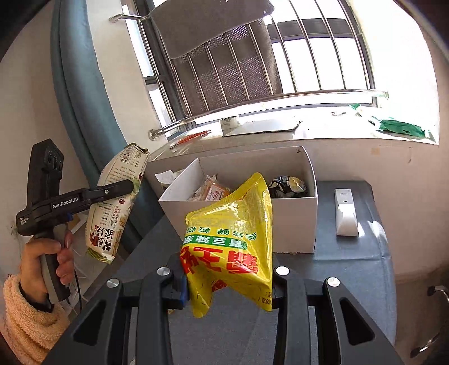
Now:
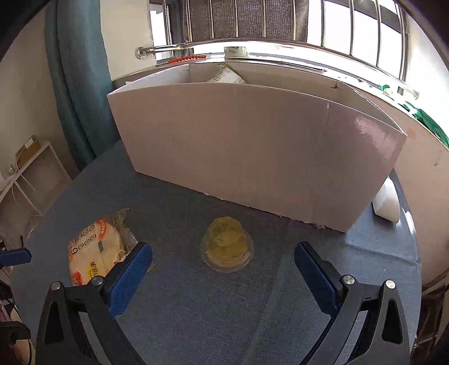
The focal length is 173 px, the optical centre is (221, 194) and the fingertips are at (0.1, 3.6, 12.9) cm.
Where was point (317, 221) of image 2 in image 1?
[292, 250]
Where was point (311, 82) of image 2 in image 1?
[281, 154]
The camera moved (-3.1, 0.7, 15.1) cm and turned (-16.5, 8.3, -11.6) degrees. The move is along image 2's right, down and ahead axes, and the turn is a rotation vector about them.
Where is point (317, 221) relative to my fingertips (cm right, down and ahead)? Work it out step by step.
Same point in image 1: (292, 250)
Lens distortion: too large to triangulate
Estimated depth ~ 15.1 cm
Right of the camera ~ 9.6 cm
Down from the camera ~ 2.7 cm
Offset = (right, down, depth) - fingertips = (9.6, 2.7, 15.1) - (0.1, 3.6, 12.9) = (9.5, -0.9, 2.2) cm
Would closing now pinch that exact spot? no
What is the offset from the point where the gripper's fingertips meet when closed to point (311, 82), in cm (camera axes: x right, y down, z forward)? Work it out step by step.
Same point in image 1: (281, 154)
Lens distortion: too large to triangulate
Estimated depth ~ 20.6 cm
Right of the camera ~ 14.4 cm
Down from the camera ~ -18.0 cm
Offset = (right, down, depth) - fingertips = (14.4, -18.0, 20.6) - (0.1, 3.6, 12.9) = (14.3, -21.6, 7.7) cm
Would closing now pinch that exact spot? no
